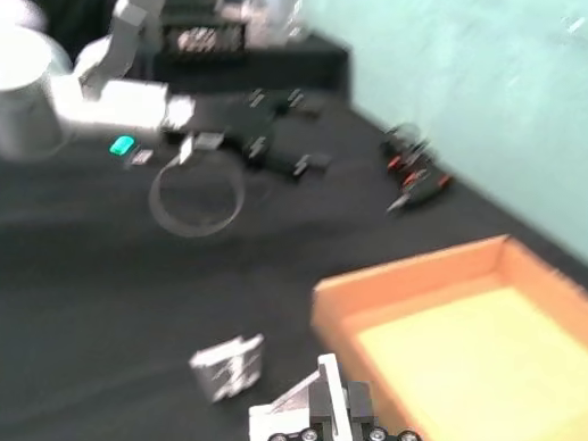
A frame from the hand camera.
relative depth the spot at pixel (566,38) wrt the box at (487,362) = 386 mm
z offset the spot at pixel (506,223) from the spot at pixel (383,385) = 250 mm
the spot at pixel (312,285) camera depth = 403 mm
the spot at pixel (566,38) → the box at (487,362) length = 636 mm
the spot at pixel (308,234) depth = 472 mm
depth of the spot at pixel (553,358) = 348 mm
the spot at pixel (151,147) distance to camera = 398 mm
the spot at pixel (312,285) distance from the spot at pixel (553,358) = 206 mm
